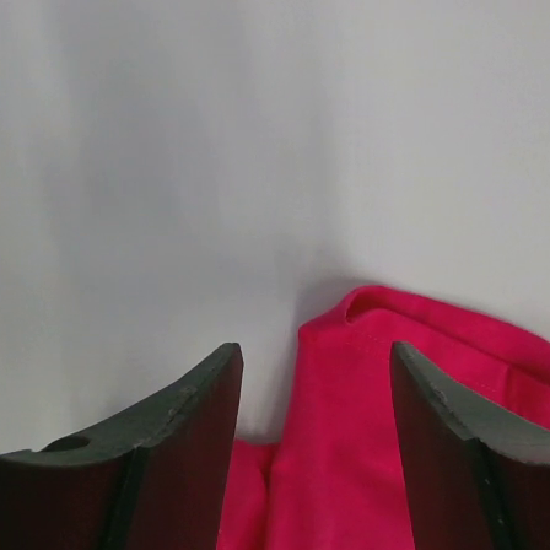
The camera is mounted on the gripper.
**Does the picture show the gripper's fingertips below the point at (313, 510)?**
No.

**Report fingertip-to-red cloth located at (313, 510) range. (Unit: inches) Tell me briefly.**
The red cloth is 3.3 in away.

